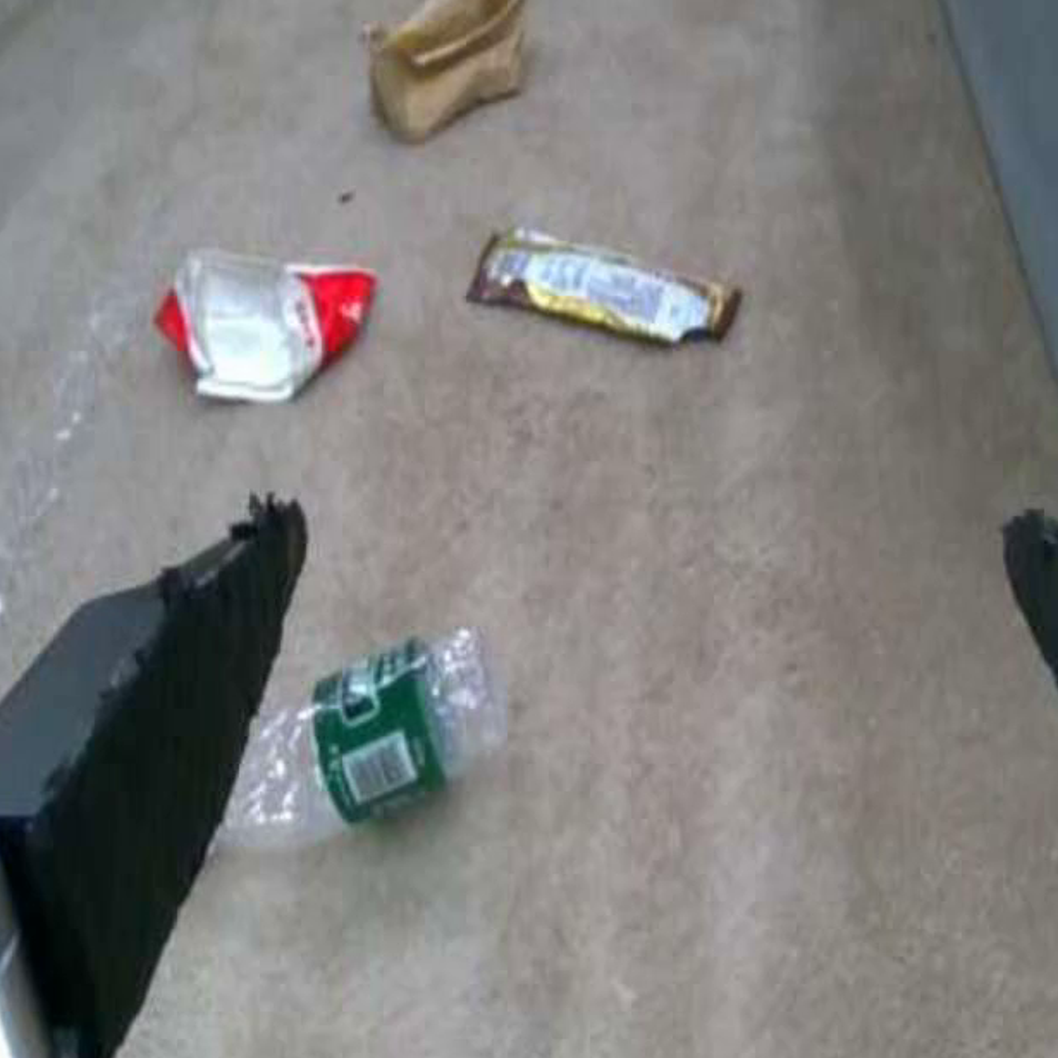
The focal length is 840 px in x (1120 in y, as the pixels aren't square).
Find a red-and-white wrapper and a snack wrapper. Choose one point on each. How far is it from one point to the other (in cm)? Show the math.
Red-and-white wrapper: at (262, 319), depth ~ 61.7 cm
Snack wrapper: at (602, 284), depth ~ 64.5 cm
Gap in the image plane ~ 25.3 cm
Depth gap = 64.5 - 61.7 = 2.8 cm
Distance = sqrt(gap in the image plane**2 + depth gap**2) = sqrt(25.3**2 + 2.8**2) = 25.5 cm
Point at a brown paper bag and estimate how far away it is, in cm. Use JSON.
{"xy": [448, 50], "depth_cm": 80.3}
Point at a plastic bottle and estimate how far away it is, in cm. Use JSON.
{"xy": [367, 735], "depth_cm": 39.7}
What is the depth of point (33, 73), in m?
0.938
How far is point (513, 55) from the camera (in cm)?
83.2
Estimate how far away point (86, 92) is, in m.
0.905
